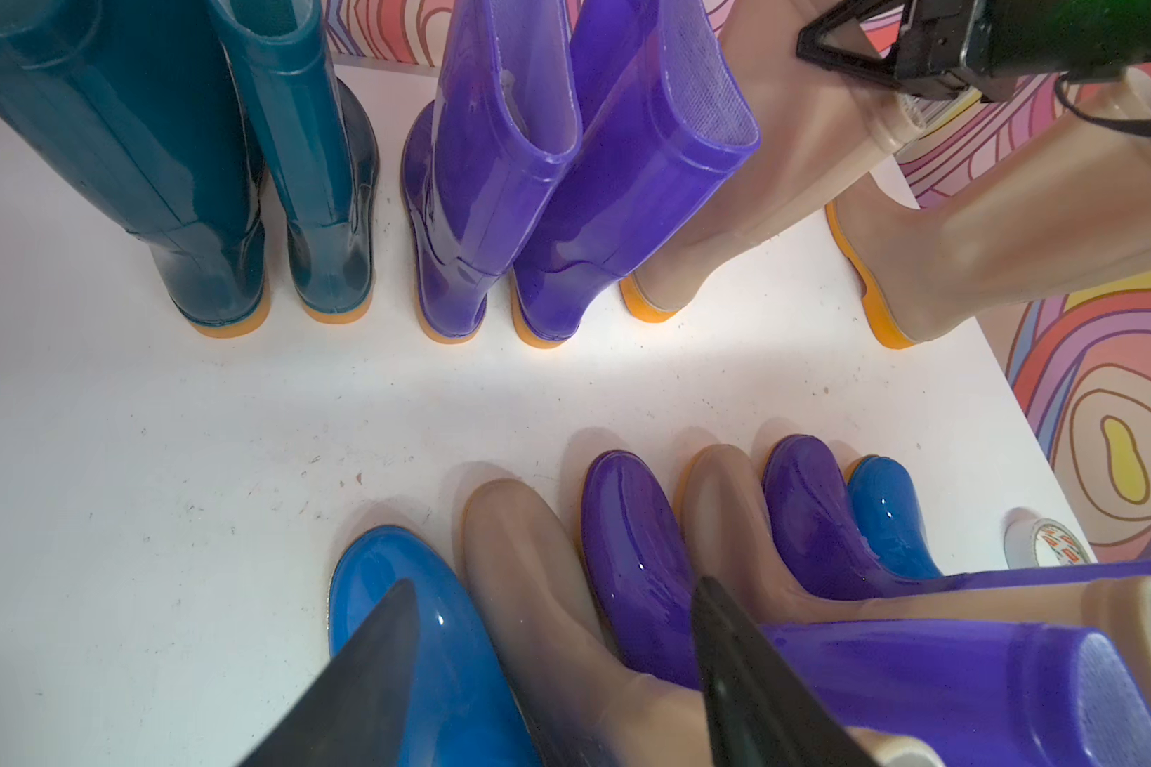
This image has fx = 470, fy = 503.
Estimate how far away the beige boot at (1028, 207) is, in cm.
42.2
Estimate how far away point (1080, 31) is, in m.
0.197
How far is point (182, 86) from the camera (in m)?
0.204
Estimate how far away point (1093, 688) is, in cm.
15.2
